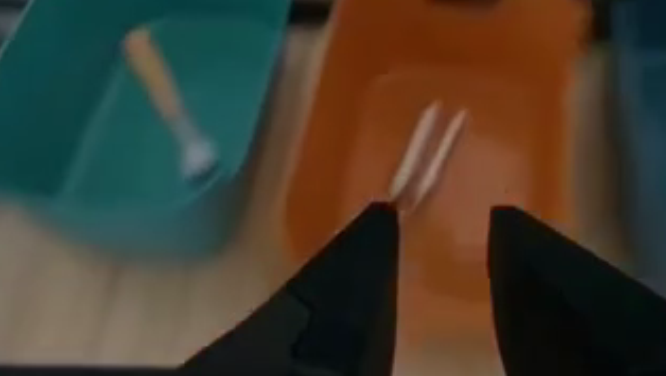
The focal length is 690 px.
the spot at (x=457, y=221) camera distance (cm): 54.4
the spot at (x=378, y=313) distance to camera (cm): 7.4
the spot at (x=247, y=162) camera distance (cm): 51.7
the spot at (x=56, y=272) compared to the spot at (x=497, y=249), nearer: spot at (x=497, y=249)
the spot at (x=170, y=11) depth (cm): 65.1
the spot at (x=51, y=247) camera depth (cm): 56.3
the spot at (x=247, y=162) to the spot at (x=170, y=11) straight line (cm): 21.9
